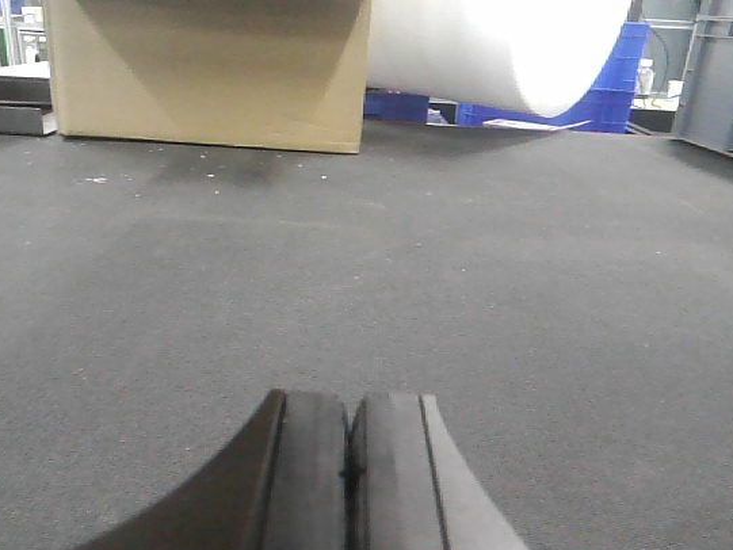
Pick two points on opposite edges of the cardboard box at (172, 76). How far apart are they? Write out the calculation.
True size ~ 42.8 cm
Edge pixels: (53, 76), (365, 76)
Size in the image = 365 - 53 = 312 px
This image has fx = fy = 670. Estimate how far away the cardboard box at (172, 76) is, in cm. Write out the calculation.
Distance = focal length * true size / size in the image = 670 * 42.8 / 312 = 91.9 cm
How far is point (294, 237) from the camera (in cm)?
63.5
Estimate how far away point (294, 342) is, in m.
0.438
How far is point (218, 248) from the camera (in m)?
0.595
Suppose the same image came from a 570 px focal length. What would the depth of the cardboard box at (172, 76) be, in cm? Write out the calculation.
Distance = focal length * true size / size in the image = 570 * 42.8 / 312 = 78.2 cm
